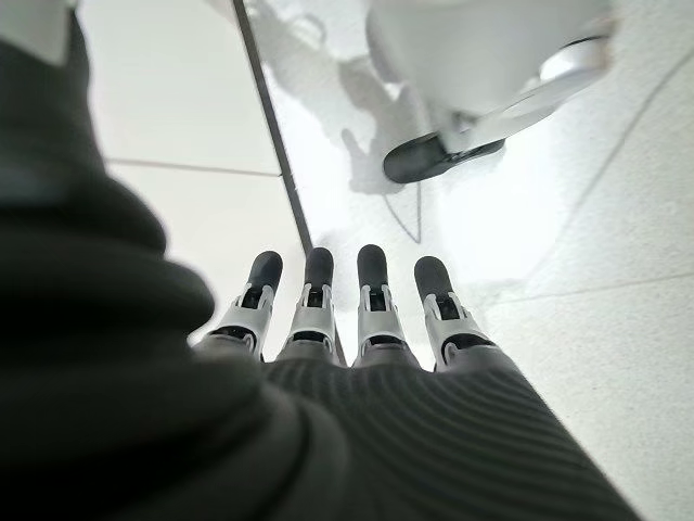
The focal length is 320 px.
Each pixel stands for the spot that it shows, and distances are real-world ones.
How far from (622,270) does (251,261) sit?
0.493m

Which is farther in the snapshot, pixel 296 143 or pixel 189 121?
pixel 296 143

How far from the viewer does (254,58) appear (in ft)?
1.658

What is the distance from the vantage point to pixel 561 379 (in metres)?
0.470

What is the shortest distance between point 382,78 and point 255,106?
199 mm

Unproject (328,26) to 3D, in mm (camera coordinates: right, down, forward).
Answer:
(17, -374, 510)

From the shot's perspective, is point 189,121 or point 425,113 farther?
point 425,113

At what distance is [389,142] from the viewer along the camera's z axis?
50.5 cm

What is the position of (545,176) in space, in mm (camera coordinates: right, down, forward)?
(314, -118, 440)

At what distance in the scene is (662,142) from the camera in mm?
391

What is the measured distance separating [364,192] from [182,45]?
311mm

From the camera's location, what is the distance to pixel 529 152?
0.442m

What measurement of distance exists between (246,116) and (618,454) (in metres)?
0.726

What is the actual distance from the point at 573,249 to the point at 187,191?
50.1 cm

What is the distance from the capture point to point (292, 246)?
49.5 cm

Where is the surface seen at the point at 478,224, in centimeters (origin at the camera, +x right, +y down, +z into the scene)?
(24.0, -5.7, 47.8)

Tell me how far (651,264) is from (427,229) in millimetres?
286

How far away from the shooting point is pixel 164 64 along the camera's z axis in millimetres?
332

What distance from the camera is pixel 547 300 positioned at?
1.514 ft

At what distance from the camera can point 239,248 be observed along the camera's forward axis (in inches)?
14.93
